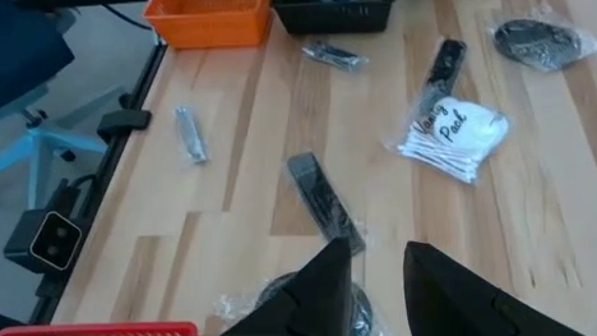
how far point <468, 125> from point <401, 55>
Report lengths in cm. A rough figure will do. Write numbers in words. Fifteen centimetres.
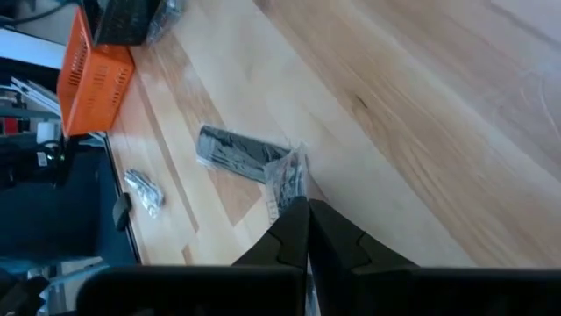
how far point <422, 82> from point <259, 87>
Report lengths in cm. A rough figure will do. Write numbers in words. Twelve centimetres.
